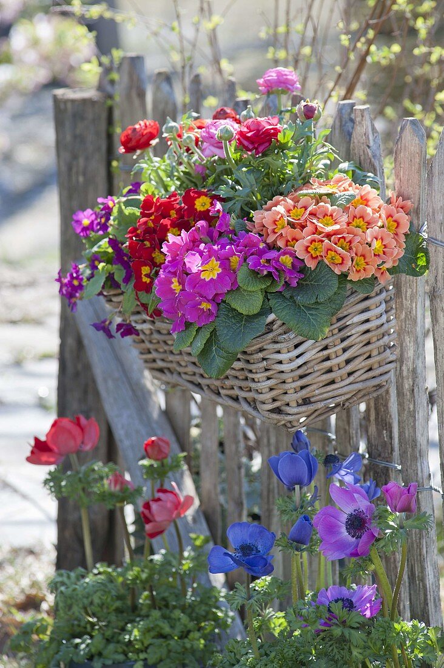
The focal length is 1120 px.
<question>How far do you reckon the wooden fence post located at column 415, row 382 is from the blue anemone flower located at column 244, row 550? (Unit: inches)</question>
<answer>Around 14.7in, point to point.</answer>
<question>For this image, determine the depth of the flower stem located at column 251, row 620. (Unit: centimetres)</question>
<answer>About 132.3cm.</answer>
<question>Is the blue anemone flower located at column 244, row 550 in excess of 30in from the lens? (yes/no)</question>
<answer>Yes.</answer>
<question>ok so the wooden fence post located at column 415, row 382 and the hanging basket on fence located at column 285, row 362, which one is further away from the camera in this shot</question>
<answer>The farther one is the wooden fence post.</answer>
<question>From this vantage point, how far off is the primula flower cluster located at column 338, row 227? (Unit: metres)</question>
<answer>Its depth is about 1.258m.</answer>
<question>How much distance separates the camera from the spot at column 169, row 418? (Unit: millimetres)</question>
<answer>I'd say 1983mm.</answer>
